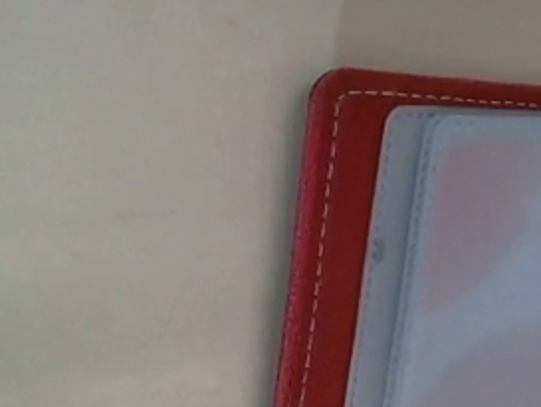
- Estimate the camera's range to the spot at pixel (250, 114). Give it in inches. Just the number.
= 4.4
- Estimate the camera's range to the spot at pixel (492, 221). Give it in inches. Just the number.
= 5.0
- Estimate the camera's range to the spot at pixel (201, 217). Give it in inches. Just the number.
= 4.4
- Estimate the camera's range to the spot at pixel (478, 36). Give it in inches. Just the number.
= 5.1
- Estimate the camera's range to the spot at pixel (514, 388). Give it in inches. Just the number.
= 5.5
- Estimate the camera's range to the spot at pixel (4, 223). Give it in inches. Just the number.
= 3.9
